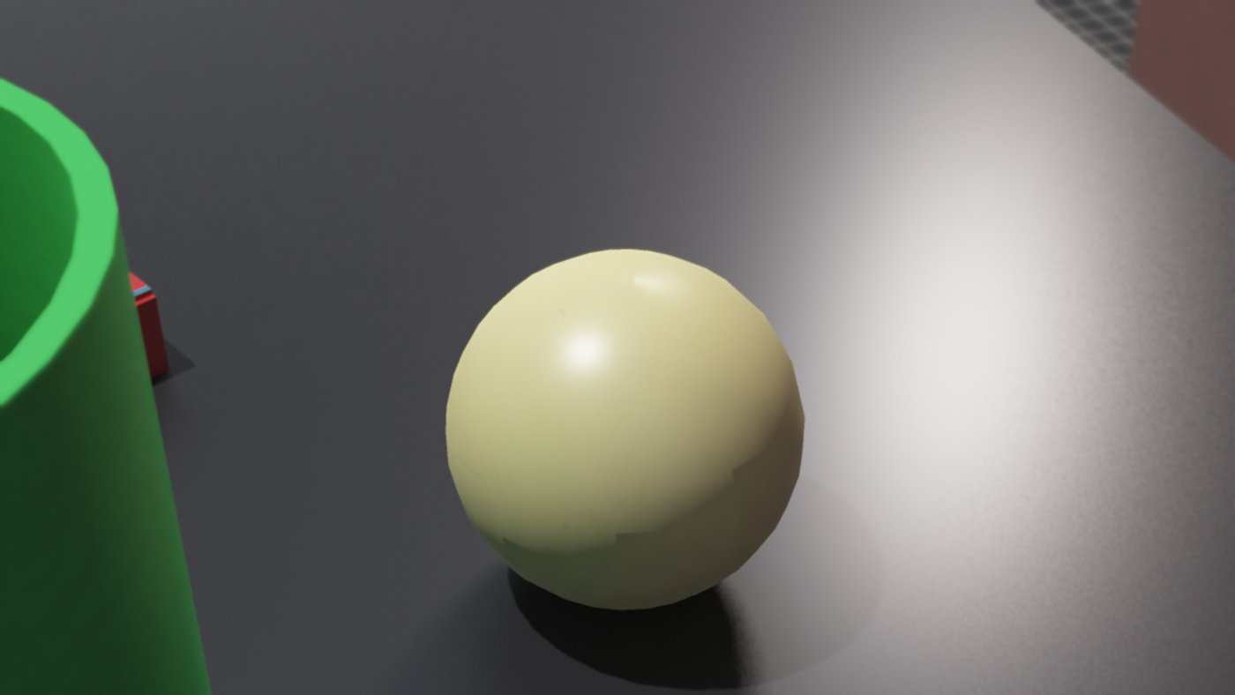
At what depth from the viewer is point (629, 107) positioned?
35.8cm

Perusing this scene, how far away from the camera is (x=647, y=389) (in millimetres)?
215

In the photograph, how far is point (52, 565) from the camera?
0.135 m

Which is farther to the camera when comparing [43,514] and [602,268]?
[602,268]

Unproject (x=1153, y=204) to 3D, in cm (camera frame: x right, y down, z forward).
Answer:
(9.6, -2.6, 32.7)

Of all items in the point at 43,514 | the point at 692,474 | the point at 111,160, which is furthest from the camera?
the point at 111,160

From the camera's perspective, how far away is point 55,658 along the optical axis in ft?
0.454

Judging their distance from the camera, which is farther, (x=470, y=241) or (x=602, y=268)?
(x=470, y=241)

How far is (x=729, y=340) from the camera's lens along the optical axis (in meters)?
0.221

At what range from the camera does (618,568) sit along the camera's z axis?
0.220 metres

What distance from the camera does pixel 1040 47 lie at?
37.8cm

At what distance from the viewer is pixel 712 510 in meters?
0.218

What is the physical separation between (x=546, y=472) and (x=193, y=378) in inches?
3.59

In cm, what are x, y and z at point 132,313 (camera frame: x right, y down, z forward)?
(-4.0, -0.3, 14.9)

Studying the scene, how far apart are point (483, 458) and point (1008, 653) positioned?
73mm

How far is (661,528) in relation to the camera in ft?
0.712

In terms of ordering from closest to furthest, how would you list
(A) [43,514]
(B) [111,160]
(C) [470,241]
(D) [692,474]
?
1. (A) [43,514]
2. (D) [692,474]
3. (C) [470,241]
4. (B) [111,160]

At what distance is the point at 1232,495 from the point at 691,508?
0.091m

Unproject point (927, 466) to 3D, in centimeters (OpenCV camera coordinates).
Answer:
(4.5, 1.7, 26.7)

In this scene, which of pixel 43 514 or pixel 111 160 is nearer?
pixel 43 514

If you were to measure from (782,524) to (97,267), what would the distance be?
0.137 metres

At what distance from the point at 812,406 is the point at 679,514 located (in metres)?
0.067

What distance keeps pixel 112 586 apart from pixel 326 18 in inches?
10.39
